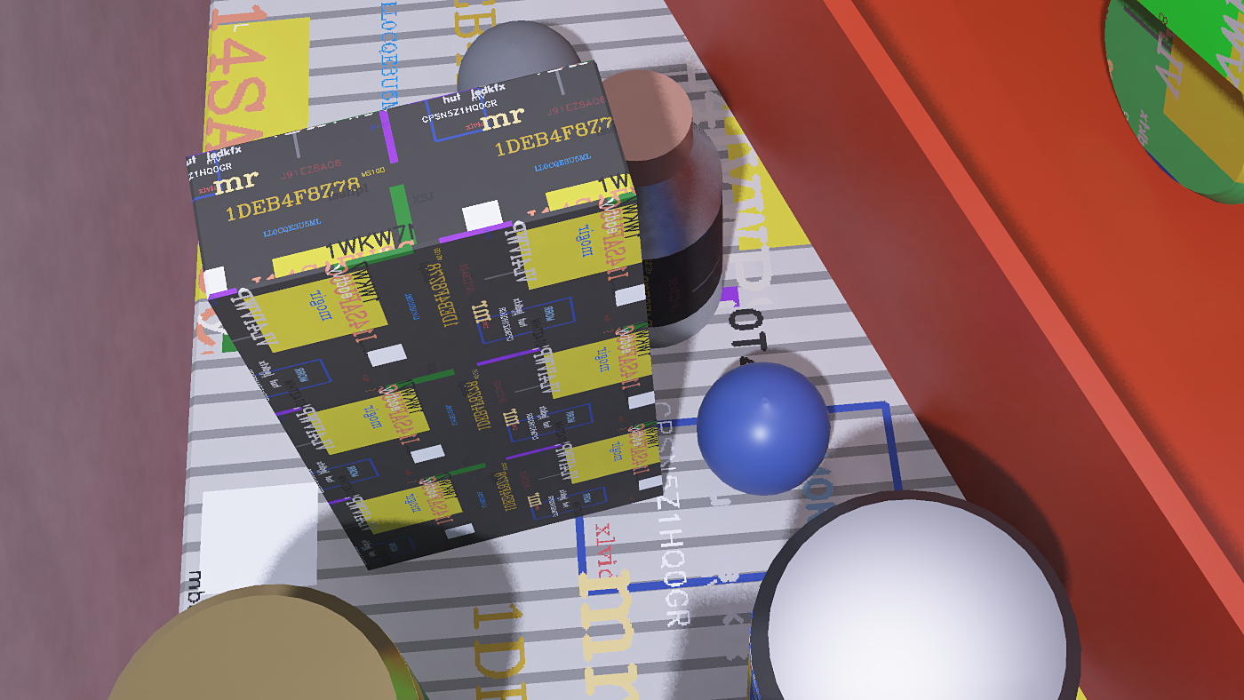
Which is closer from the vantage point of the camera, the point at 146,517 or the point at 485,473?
the point at 485,473

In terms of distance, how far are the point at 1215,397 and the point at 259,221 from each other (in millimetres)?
305

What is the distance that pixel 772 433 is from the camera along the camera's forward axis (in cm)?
47.0

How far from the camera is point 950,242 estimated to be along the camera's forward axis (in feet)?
1.382

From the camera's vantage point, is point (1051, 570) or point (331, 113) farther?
point (331, 113)

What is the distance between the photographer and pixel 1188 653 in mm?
386

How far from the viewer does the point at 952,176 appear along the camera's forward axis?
0.409 meters

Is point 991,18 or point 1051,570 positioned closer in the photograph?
point 1051,570

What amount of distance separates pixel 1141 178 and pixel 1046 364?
6.78 inches

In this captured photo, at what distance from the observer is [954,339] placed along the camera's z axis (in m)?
0.448

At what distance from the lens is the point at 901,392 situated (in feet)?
1.687

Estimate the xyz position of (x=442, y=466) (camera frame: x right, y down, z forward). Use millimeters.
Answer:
(-48, 32, 445)

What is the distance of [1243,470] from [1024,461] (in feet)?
0.324

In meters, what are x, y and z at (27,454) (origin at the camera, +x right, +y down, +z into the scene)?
(-0.345, 0.061, 0.955)

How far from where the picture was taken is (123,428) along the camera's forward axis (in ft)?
3.710

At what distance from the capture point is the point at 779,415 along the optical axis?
47.1cm

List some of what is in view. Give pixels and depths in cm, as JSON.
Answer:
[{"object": "ball", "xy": [763, 428], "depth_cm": 47.0}]

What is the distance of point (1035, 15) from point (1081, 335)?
0.125 metres
